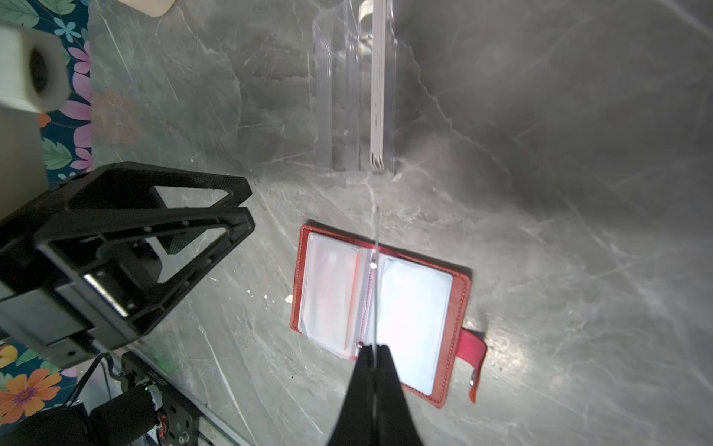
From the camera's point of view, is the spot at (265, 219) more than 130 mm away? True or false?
True
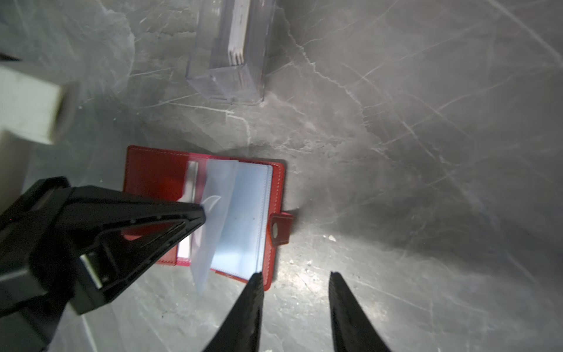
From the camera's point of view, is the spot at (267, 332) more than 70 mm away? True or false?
True
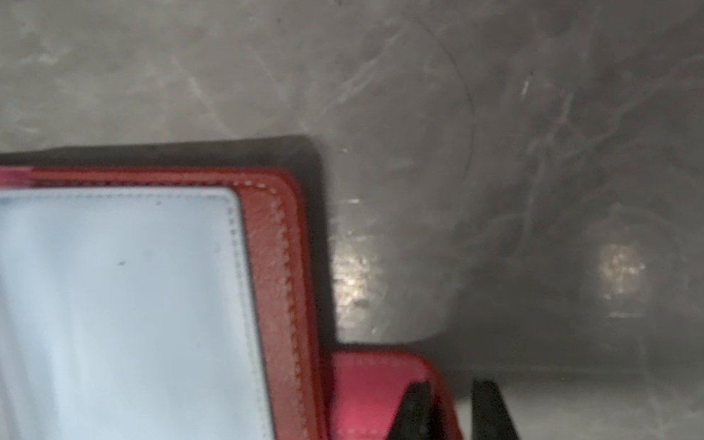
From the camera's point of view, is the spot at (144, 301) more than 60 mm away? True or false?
True
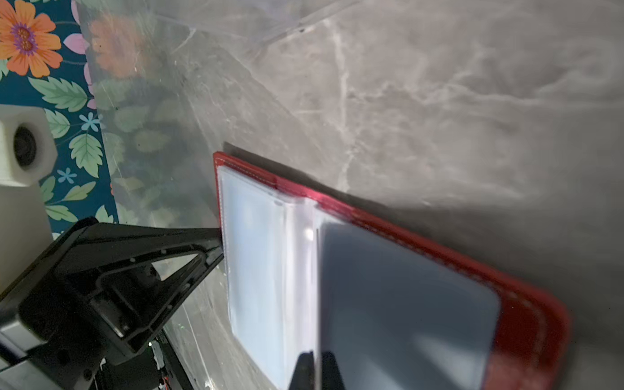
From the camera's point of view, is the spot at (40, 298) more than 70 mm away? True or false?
True
